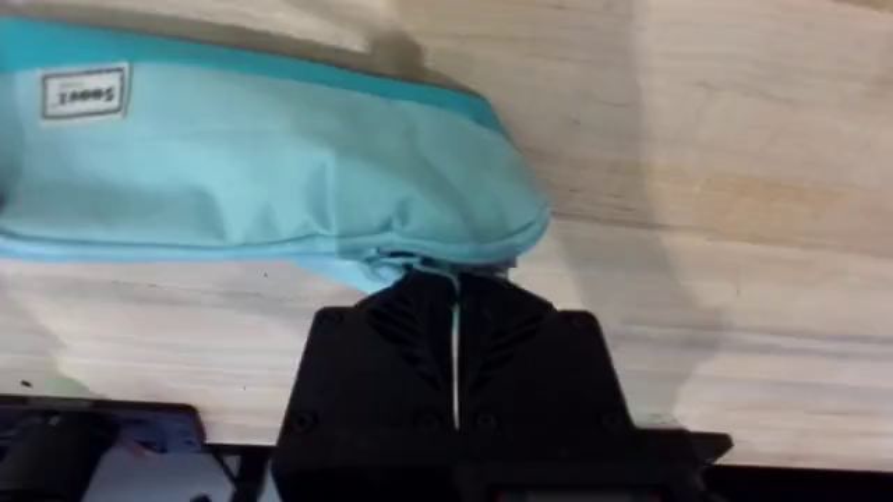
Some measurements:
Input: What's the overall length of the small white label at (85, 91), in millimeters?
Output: I'd say 32 millimeters.
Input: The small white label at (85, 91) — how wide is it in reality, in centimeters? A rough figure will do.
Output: Just about 2 centimeters.
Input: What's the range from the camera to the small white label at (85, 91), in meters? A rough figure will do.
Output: 0.19 meters, roughly.
